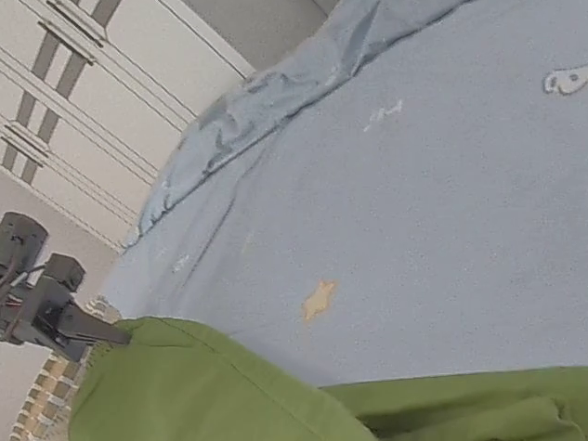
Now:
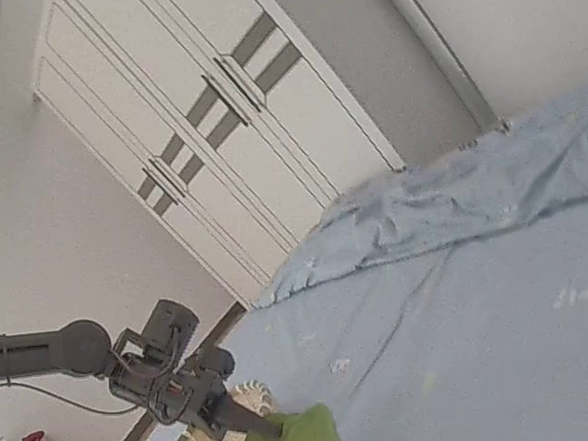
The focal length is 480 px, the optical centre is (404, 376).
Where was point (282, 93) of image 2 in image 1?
[121, 21]
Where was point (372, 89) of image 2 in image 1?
[213, 0]
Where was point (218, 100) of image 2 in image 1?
[60, 45]
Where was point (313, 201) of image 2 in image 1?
[174, 130]
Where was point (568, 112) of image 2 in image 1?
out of view
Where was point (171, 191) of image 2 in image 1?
[34, 155]
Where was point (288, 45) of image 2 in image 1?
out of view
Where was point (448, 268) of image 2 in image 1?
[279, 140]
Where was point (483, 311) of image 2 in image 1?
[302, 161]
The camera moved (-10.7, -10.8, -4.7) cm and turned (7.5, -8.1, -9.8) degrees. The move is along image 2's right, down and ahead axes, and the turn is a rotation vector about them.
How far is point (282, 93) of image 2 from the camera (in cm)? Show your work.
Same point in image 1: (121, 21)
Lens distortion: too large to triangulate
Depth ≈ 140.2 cm
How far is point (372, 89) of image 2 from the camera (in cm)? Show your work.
Same point in image 1: (213, 0)
Lens distortion: too large to triangulate
Depth ≈ 137.5 cm
